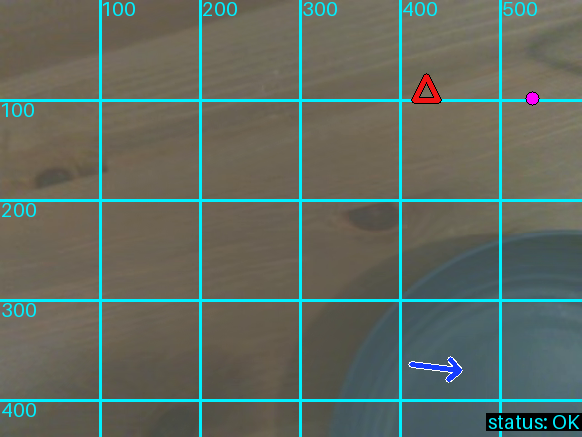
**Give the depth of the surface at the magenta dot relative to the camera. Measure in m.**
~0.265 m

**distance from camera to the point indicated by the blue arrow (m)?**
~0.250 m

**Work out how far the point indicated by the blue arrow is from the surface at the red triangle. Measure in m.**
~0.131 m

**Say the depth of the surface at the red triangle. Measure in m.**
~0.269 m

